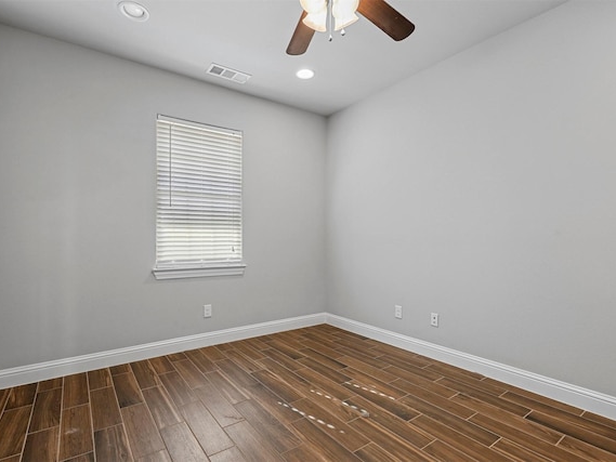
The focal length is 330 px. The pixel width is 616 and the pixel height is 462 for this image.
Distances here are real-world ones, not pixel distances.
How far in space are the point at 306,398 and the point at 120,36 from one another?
3.08 m

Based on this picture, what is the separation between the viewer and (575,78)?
228cm

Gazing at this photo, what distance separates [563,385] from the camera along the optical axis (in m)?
2.30

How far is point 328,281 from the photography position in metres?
4.30

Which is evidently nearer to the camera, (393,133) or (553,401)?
(553,401)

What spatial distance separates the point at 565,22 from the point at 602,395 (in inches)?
96.1

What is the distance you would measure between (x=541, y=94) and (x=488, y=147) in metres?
0.47

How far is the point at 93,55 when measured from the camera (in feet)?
9.11

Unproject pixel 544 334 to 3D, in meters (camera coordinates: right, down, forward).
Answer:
(1.66, 0.73, 2.41)

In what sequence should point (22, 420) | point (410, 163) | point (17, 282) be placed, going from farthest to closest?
point (410, 163)
point (17, 282)
point (22, 420)

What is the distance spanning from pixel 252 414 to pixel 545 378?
2027 millimetres

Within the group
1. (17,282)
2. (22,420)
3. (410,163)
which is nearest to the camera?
(22,420)

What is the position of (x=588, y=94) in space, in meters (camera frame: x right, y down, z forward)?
(1.81, -0.88, 2.23)

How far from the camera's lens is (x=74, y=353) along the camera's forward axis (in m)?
2.65

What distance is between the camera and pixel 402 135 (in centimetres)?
341

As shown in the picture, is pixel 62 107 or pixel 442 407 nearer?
pixel 442 407

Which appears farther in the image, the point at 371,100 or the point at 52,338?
the point at 371,100

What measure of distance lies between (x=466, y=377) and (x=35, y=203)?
3630mm

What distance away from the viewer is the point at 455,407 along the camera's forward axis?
87.0 inches

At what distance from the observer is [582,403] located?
2.21 meters

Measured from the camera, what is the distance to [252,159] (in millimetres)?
3730

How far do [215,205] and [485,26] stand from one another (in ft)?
9.11

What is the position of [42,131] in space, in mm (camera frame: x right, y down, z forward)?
(-2077, -779, 2554)
